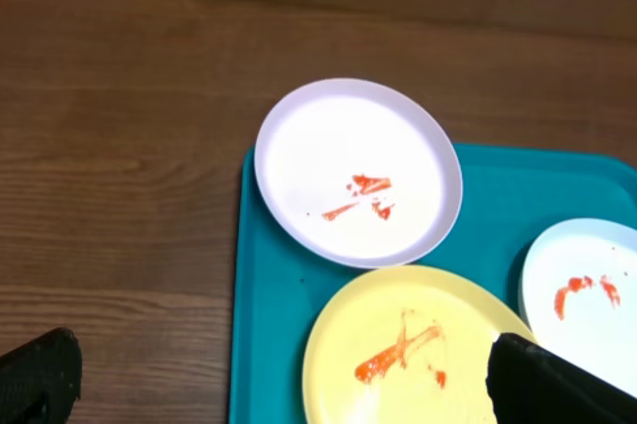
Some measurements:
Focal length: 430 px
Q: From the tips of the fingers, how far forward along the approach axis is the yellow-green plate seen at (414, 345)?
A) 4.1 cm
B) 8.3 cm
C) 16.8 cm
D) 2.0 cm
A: C) 16.8 cm
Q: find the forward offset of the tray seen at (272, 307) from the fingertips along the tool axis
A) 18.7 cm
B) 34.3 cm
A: A) 18.7 cm
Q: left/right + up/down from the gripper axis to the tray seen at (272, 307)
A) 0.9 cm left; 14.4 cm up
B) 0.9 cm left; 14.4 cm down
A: B) 0.9 cm left; 14.4 cm down
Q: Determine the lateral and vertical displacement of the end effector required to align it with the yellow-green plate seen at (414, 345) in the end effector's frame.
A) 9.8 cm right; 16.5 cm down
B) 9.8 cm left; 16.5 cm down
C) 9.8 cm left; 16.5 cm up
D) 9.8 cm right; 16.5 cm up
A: A) 9.8 cm right; 16.5 cm down
